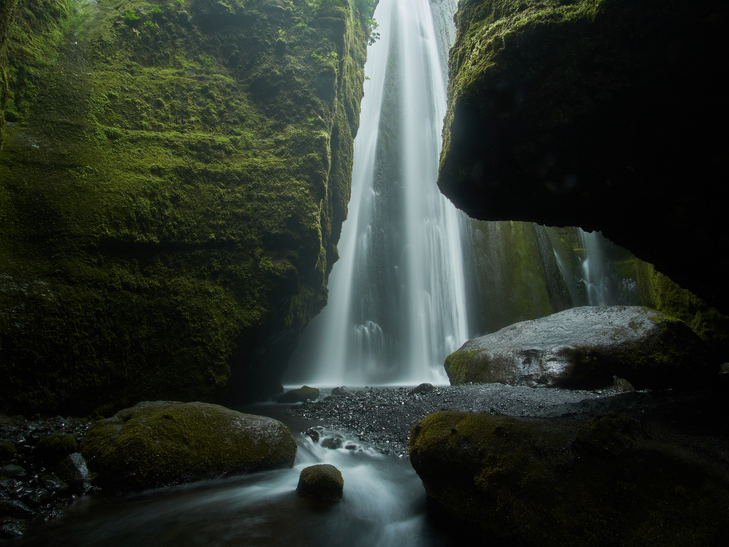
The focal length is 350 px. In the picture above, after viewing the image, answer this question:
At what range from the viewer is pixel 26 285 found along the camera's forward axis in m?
5.17

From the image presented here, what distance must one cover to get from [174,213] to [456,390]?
760cm

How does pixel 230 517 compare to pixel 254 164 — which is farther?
pixel 254 164

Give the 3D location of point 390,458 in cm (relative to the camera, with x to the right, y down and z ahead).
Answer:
(40, 295, 565)

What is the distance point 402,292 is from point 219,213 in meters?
13.9

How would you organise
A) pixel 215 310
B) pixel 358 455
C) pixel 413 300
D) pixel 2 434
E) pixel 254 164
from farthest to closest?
pixel 413 300
pixel 254 164
pixel 215 310
pixel 358 455
pixel 2 434

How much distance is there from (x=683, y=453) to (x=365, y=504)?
3296 millimetres

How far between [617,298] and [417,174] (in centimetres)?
1358

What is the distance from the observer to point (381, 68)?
92.2 feet

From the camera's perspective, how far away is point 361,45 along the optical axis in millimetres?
16121

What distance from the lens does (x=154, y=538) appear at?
326cm

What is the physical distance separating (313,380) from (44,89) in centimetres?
1393

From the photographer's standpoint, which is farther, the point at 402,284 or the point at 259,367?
the point at 402,284

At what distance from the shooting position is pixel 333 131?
11.5 meters

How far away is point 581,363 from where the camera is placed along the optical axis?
8.42 metres

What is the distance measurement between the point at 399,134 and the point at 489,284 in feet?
41.7

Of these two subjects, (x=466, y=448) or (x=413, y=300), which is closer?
(x=466, y=448)

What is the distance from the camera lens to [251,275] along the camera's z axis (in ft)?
26.8

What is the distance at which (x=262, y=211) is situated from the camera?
865 centimetres

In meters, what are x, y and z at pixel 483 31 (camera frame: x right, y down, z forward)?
(1.33, -2.73, 4.04)

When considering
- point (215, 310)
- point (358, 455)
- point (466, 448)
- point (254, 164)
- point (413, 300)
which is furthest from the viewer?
point (413, 300)

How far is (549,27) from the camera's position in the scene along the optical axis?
3351mm

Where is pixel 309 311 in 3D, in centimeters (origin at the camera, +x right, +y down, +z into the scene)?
(-195, 133, 1223)
